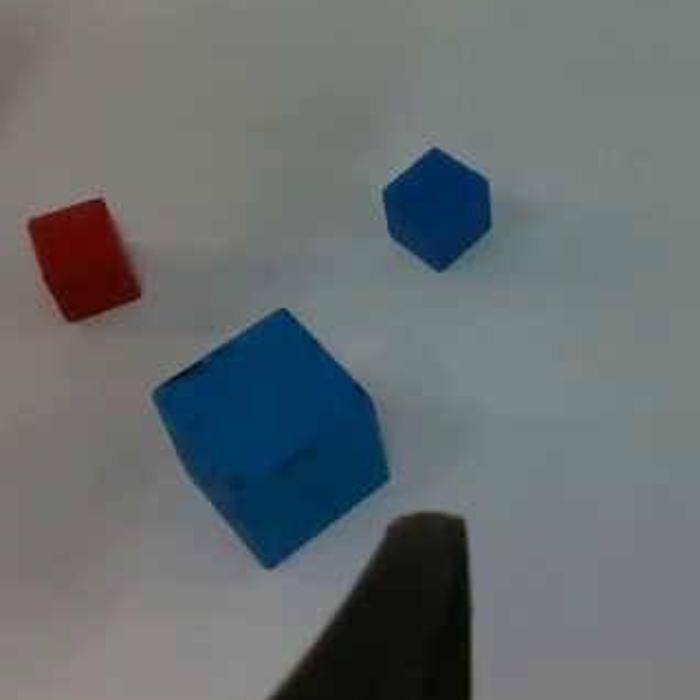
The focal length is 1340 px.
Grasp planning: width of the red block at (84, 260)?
3.0 centimeters
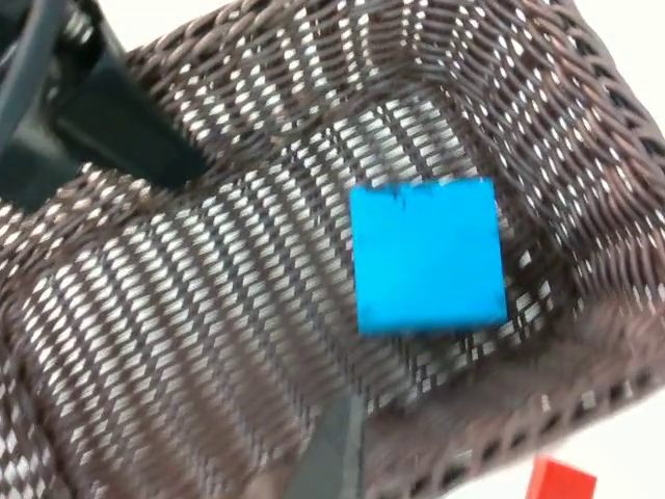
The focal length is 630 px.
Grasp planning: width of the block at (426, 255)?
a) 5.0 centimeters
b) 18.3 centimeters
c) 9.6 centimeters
a
